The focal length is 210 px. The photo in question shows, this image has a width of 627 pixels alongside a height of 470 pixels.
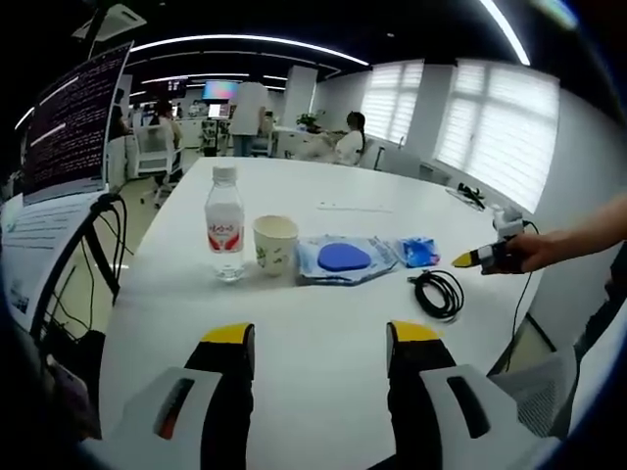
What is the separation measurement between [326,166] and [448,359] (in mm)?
1105

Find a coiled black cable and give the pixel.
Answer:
(438, 292)

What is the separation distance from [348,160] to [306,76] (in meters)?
4.544

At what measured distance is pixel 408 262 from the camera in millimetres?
439

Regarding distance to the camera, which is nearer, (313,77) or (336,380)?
(336,380)

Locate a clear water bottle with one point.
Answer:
[224,223]

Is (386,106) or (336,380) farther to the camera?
(386,106)

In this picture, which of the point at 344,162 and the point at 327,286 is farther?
the point at 344,162

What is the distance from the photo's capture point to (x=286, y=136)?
297.1 cm

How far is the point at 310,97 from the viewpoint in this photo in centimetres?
515.9

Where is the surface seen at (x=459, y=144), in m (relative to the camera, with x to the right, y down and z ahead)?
(1.955, -1.247, 2.225)

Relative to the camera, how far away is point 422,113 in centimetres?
274.0

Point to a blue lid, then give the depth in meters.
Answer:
(341, 258), 0.393 meters

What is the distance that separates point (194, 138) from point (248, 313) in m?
4.726

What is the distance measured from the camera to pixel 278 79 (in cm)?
524.4

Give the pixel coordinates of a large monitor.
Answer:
(72,113)

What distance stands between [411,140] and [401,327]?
12.171 ft

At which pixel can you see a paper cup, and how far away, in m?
(275, 244), 0.294 m

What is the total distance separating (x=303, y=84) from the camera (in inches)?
192.04

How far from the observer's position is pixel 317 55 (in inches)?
150.67

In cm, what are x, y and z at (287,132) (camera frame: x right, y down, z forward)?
(-51.7, -157.6, 295.1)

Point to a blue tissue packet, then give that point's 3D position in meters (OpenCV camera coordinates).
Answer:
[417,251], at (0.243, 0.045, 0.477)

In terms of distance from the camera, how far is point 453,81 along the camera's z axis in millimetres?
2026
